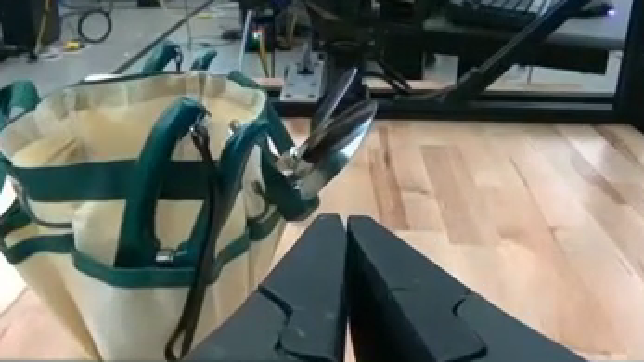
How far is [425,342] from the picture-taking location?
0.216ft

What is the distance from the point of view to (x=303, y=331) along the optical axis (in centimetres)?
6.5

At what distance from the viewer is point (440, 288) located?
7.7 cm

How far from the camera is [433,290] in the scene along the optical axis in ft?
0.252

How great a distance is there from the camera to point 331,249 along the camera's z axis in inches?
3.53

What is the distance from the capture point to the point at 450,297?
2.94 inches

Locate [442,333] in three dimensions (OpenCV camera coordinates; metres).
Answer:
(0.013, 0.016, 0.067)

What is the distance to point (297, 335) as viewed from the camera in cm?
6.4

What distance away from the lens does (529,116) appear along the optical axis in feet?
2.336

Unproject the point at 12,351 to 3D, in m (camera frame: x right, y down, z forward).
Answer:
(-0.183, 0.100, 0.351)

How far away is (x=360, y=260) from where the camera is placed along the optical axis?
0.090 m
